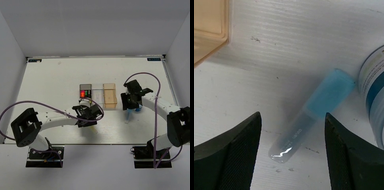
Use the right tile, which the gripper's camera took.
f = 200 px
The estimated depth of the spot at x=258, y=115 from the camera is 14.1 cm.
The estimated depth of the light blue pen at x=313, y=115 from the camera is 17.1 cm.
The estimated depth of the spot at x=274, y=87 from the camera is 18.3 cm.
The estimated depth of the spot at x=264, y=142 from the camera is 21.7 cm.
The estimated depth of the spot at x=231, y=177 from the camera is 8.7 cm.
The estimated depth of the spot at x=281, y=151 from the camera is 20.3 cm.
